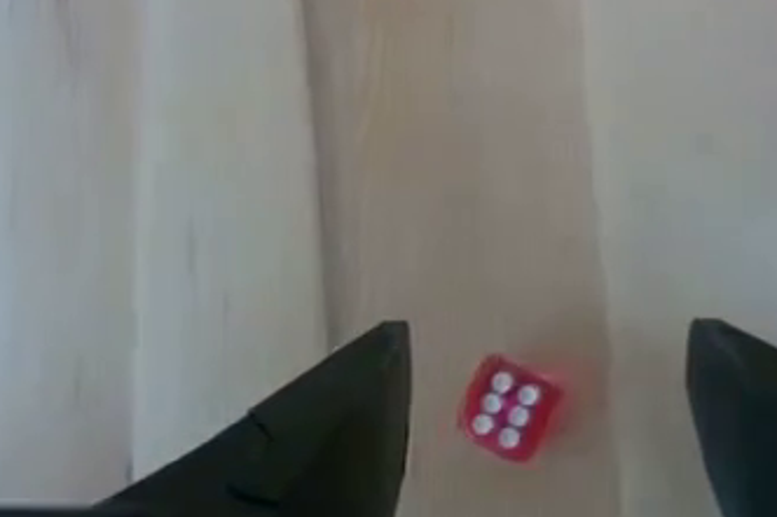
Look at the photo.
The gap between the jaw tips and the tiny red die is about 2 centimetres.
